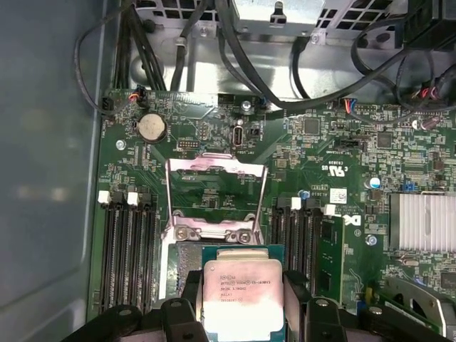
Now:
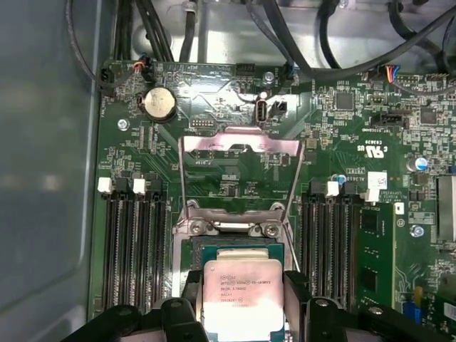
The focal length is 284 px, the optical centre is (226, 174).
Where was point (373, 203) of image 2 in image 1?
[330, 216]
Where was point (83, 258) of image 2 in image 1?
[84, 258]
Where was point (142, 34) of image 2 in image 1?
[139, 64]
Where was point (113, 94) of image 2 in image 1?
[112, 118]
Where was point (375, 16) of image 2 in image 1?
[342, 50]
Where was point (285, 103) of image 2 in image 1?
[259, 129]
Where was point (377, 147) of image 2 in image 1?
[339, 167]
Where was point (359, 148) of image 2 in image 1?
[323, 168]
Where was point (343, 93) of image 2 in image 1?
[311, 120]
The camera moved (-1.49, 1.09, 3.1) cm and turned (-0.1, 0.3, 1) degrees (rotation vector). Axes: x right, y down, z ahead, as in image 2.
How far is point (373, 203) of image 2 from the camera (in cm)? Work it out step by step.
Same point in image 1: (330, 216)
Lens distortion: small
With the camera's turn undone = (330, 216) rotated by (0.1, -0.3, -1) degrees = (329, 214)
Parallax in x = 329 − 373 = -44 px
Pixels from centre = 329 − 226 = 103 px
Depth = (focal length × move right − pixels from centre × move ahead) ÷ parallax = (284 × (-1.49) − 103 × 3.1) ÷ (-44) = (-423.16 − 319.3) ÷ (-44) = -742.46 ÷ (-44) = 16.9 cm
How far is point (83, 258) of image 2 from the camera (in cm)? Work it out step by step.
Same point in image 1: (84, 258)
Lens distortion: small
With the camera's turn undone = (84, 258) rotated by (0.1, -0.3, -1) degrees = (84, 260)
Parallax in y = 260 − 258 = 2 px, too small to triangulate
Depth by eye ≈ 17.3 cm
